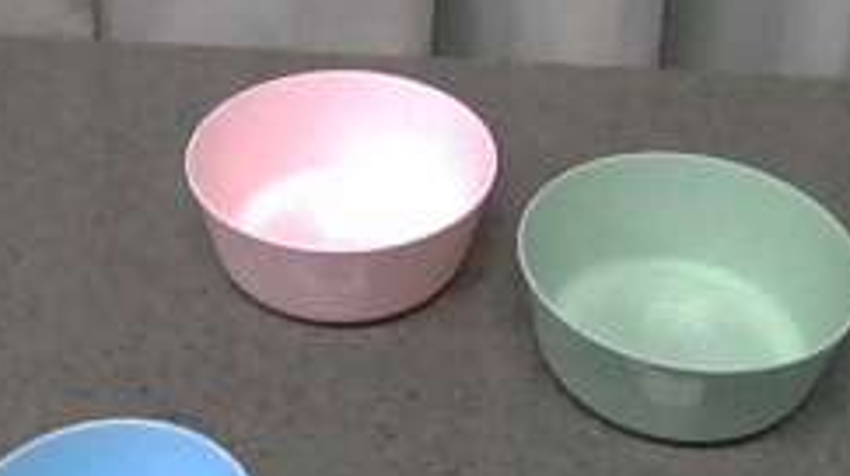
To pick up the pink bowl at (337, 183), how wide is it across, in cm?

11.2 cm

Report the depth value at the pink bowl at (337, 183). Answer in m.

0.588 m

